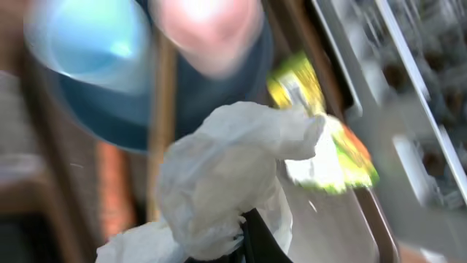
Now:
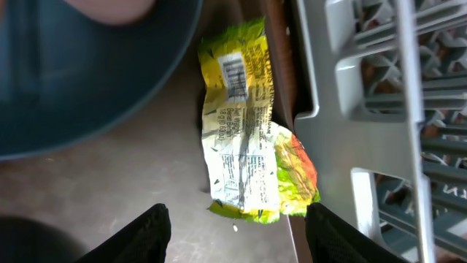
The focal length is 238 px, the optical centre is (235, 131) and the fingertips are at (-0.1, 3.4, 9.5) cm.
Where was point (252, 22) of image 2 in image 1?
[298, 54]
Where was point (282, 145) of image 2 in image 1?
[338, 135]
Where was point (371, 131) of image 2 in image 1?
[398, 108]
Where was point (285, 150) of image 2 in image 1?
[341, 140]
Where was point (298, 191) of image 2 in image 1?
[355, 164]
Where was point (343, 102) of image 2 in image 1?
[374, 94]
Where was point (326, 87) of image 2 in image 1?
[360, 86]
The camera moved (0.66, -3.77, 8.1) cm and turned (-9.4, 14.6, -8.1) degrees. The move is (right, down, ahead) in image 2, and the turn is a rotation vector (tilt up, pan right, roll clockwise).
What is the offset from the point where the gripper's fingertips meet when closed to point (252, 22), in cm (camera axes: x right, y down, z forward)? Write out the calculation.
In image 1: (298, 54)
Lens distortion: small
Corrected for the turn = (298, 54) rotated by (9.4, -14.6, 8.1) degrees = (251, 18)
Parallax in y = 18 - 22 = -4 px, too small to triangulate
Estimated depth ≈ 14.5 cm
Right of the camera = (x - centre x) * depth / focal length = (252 - 235) * 14.5 / 238 = 1.0 cm
Down from the camera = (y - centre y) * depth / focal length = (22 - 131) * 14.5 / 238 = -6.6 cm
From the fingertips = (right, down, depth) - fingertips = (1.0, -6.6, 14.5) - (-0.1, 3.4, 9.5) = (1.1, -10.0, 5.0) cm
Between the fingers? no
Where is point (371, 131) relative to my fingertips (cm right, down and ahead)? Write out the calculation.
In image 1: (398, 108)
Lens distortion: small
Corrected for the turn = (398, 108) rotated by (9.4, -14.6, 8.1) degrees = (327, 90)
Parallax in x = 327 - 371 = -44 px
Pixels from centre = 327 - 235 = 92 px
Depth = (focal length * move right - pixels from centre * move ahead) / parallax = (238 * 0.66 - 92 * 8.1) / (-44) = (157.08 - 745.2) / (-44) = -588.12 / (-44) = 13.4 cm
Right of the camera = (x - centre x) * depth / focal length = (371 - 235) * 13.4 / 238 = 7.7 cm
Down from the camera = (y - centre y) * depth / focal length = (131 - 131) * 13.4 / 238 = 0.0 cm
From the fingertips = (right, down, depth) - fingertips = (7.7, 0.0, 13.4) - (-0.1, 3.4, 9.5) = (7.8, -3.4, 3.9) cm
Between the fingers? no
